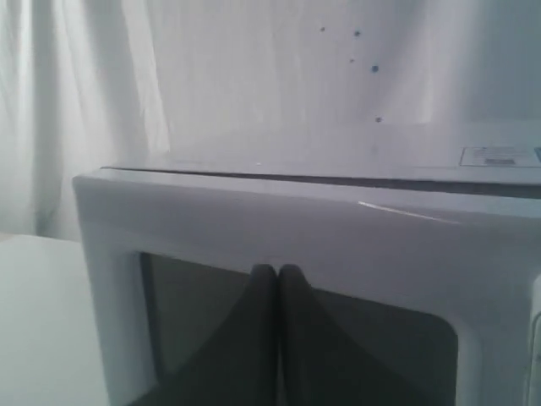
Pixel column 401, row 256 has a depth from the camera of 22.8 cm.
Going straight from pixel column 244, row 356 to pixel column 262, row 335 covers 0.8 cm.
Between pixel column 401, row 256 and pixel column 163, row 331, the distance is 21.3 cm.
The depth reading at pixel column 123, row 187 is 31.1 cm.
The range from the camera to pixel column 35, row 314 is 59.1 cm.
